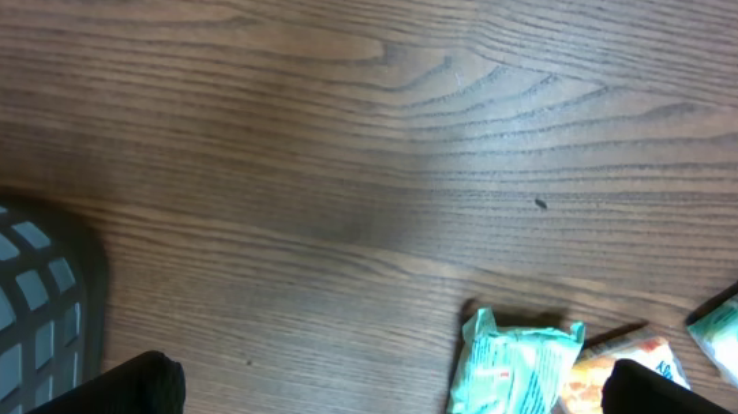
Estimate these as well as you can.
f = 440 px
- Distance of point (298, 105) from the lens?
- That's 26.6 cm.
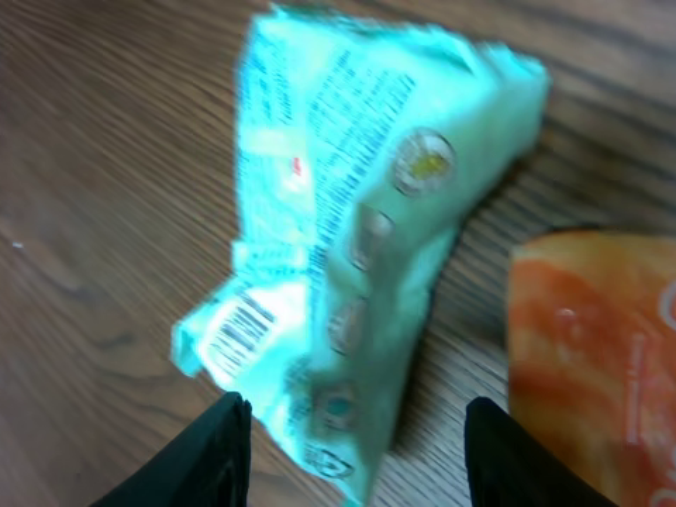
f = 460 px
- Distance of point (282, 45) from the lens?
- That's 9.9 cm.
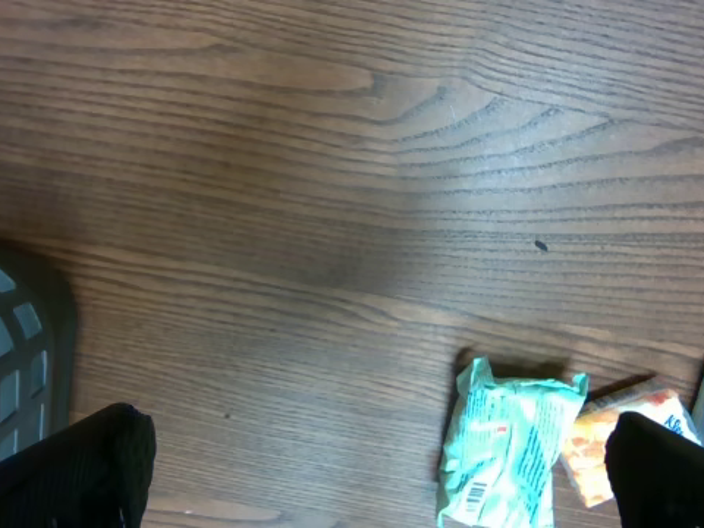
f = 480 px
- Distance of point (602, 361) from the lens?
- That's 28.3 cm.
